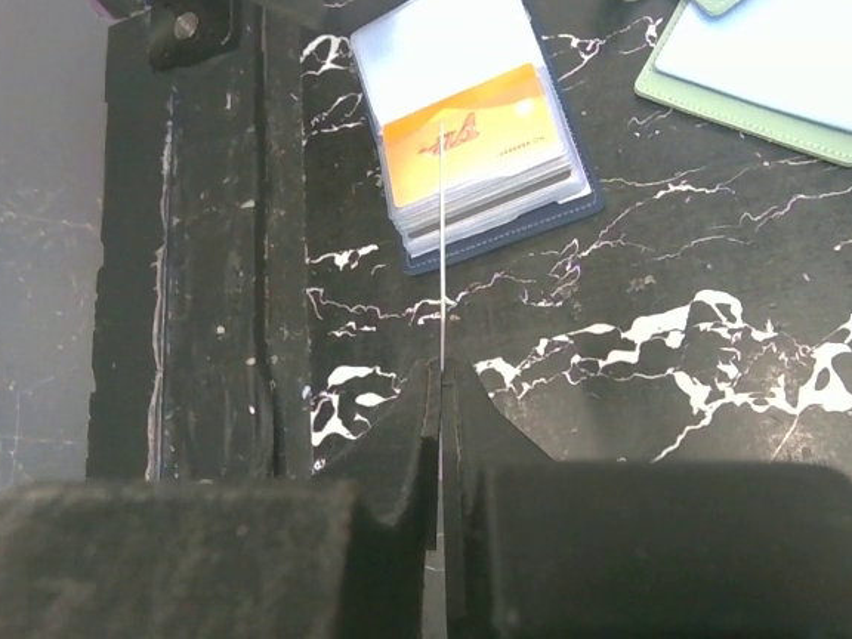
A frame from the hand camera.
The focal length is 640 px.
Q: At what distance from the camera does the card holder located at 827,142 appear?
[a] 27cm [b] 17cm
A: a
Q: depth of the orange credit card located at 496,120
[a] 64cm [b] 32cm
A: b
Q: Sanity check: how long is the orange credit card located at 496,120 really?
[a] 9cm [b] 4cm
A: a
